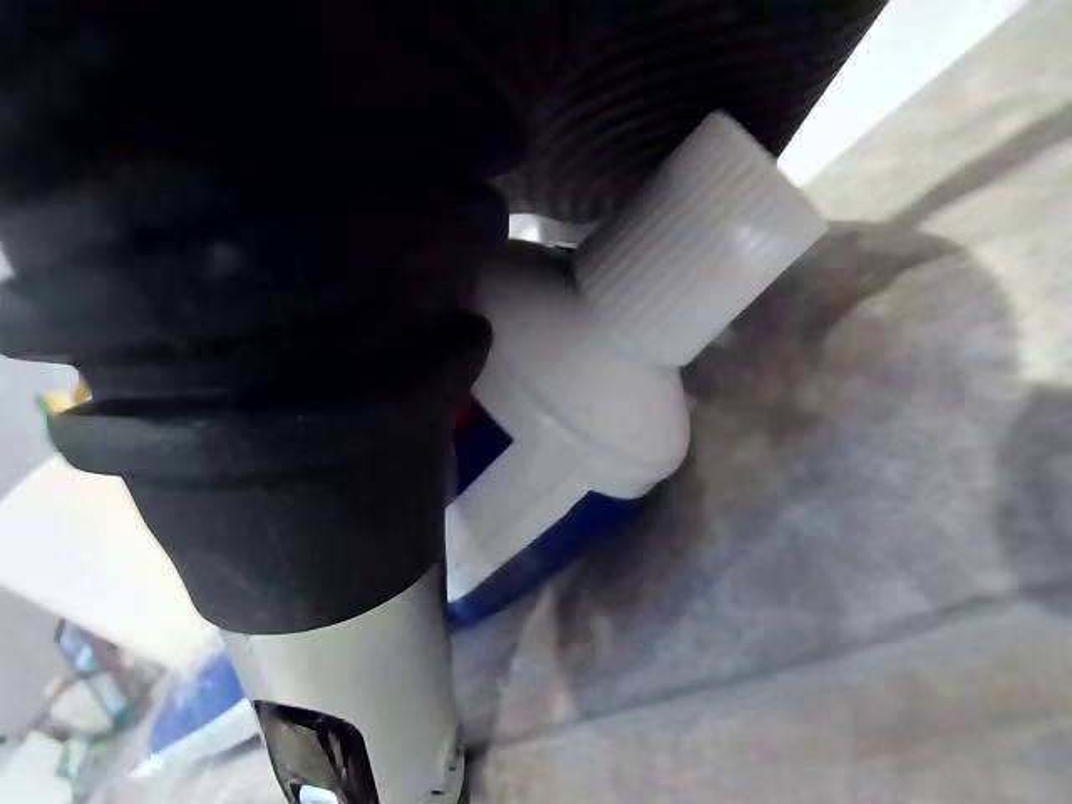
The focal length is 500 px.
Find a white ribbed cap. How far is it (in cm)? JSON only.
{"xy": [716, 225], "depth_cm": 5.8}
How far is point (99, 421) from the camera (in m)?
0.060
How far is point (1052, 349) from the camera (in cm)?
5.4
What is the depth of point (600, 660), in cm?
9.1
